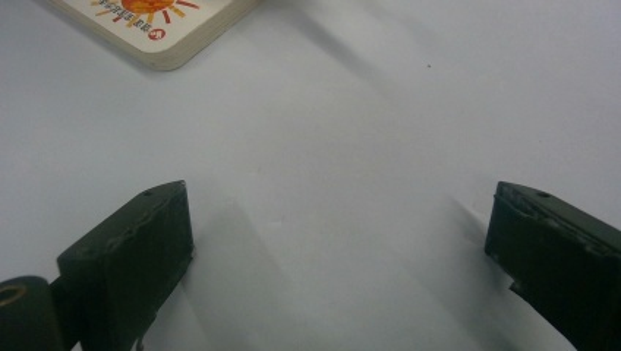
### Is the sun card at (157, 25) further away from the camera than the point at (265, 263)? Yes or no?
Yes.

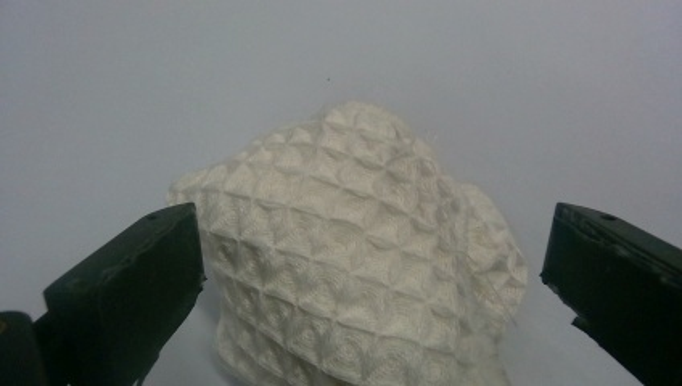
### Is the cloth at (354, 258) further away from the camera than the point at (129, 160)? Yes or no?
No.

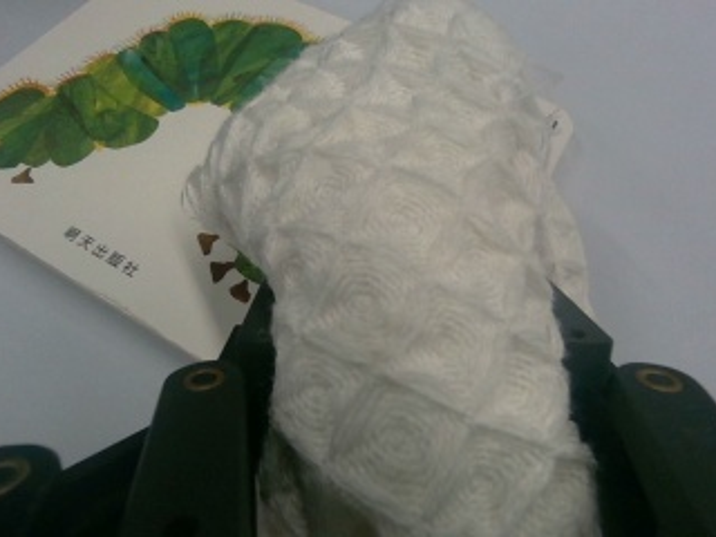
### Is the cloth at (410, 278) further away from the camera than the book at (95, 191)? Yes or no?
No.

